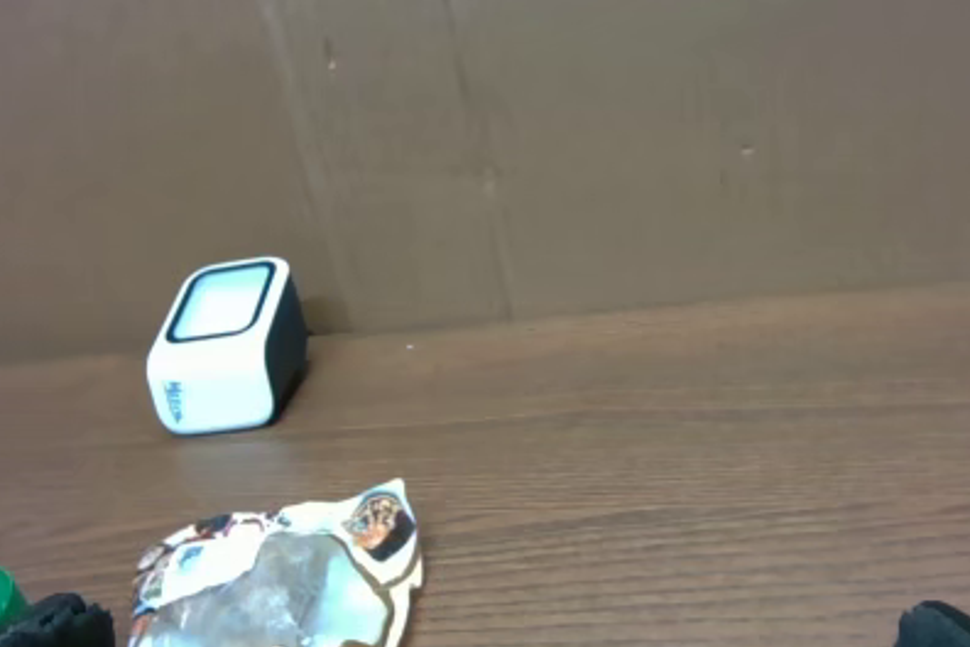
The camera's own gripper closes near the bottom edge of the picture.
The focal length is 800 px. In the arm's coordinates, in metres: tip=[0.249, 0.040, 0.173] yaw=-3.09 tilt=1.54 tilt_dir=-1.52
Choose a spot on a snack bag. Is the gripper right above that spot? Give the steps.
Snack bag: at (270, 616)
Where the gripper would land: below the image
Gap right in the image: about -0.138 m
Gap up in the image: about 0.185 m
Image right, in the arm's axes = (cos(yaw), sin(yaw)) = (cos(-3.09), sin(-3.09)) = (-0.999, -0.052)
Image up, in the arm's axes = (-sin(yaw), cos(yaw)) = (0.052, -0.999)
Move = gap right * image right + gap up * image up = -0.138 * (-0.999, -0.052) + 0.185 * (0.052, -0.999) = (0.147, -0.178) m
Goal = tip + move = (0.249, 0.040) + (0.147, -0.178) = (0.396, -0.138) m
Length of the move = sqrt(0.147^2 + (-0.178)^2) = 0.231 m
Lined up (within 0.02 m)? 0.231 >= 0.02, so no
